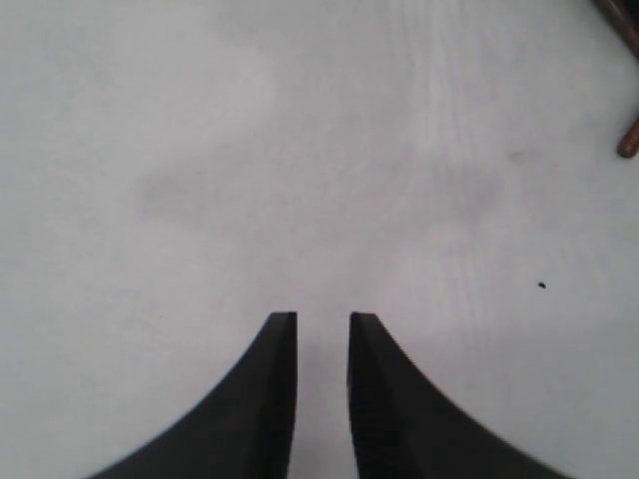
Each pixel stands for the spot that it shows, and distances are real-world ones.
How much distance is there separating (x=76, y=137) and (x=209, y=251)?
0.088m

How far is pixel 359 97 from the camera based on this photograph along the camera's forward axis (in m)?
0.269

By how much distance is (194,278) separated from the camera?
248mm

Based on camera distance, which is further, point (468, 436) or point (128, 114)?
point (128, 114)

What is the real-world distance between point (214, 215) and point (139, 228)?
3.7cm

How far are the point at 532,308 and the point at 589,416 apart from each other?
0.202 feet

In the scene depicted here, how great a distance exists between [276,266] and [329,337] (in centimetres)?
4.5

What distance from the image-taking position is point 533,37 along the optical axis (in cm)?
28.4

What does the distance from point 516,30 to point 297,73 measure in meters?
0.129

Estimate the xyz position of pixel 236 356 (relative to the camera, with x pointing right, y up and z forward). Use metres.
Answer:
(-0.042, -0.069, 0.245)

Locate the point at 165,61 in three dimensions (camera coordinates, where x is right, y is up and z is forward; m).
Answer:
(-0.081, 0.082, 0.259)

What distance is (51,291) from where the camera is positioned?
24.0cm

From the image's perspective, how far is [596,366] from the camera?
0.263 meters

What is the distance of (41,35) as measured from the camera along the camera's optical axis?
0.832 feet

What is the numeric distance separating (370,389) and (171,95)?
0.700ft

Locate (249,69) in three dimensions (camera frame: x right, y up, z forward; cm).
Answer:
(-3.8, 7.9, 26.4)

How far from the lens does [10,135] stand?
0.246 m

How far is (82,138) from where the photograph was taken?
0.250 meters

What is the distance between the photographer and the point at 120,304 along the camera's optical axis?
242 millimetres

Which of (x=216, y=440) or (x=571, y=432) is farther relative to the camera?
(x=571, y=432)

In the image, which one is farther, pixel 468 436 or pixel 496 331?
pixel 496 331
